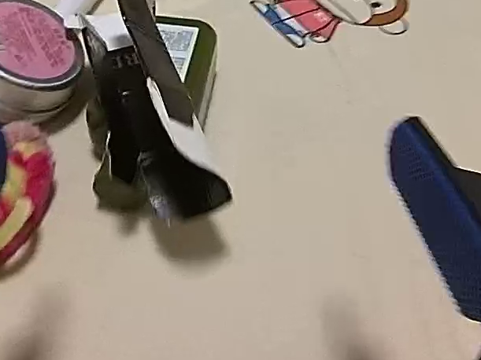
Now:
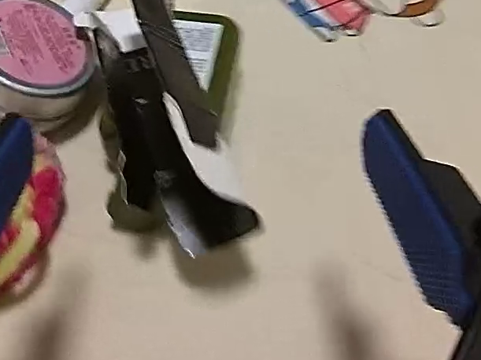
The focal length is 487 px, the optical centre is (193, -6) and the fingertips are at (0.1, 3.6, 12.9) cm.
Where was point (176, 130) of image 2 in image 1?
[159, 113]
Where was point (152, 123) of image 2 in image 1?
[135, 112]
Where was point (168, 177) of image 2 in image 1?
[150, 158]
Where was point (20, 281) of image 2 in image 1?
[12, 256]
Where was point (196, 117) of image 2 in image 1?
[176, 103]
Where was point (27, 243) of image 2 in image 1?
[20, 218]
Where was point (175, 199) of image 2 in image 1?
[156, 177]
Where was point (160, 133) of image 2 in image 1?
[143, 119]
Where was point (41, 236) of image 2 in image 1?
[33, 212]
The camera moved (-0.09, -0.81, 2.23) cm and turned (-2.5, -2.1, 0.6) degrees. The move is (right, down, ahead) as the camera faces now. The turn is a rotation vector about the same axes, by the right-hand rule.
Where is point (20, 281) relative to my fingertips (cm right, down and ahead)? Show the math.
Same point in image 1: (12, 256)
Lens distortion: too large to triangulate
Estimated depth ≈ 14.7 cm
Right of the camera ≈ -6.4 cm
Down from the camera ≈ 10.6 cm
Offset = (right, down, depth) - fingertips = (-6.4, 10.6, 14.7) - (0.1, 3.6, 12.9) = (-6.5, 7.0, 1.8) cm
Between the fingers? no
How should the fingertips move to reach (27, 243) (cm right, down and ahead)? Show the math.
Same point in image 1: (20, 218)
Lens distortion: too large to triangulate
Estimated depth ≈ 14.6 cm
Right of the camera ≈ -5.8 cm
Down from the camera ≈ 8.7 cm
Offset = (right, down, depth) - fingertips = (-5.8, 8.7, 14.6) - (0.1, 3.6, 12.9) = (-5.9, 5.1, 1.7) cm
Between the fingers? no
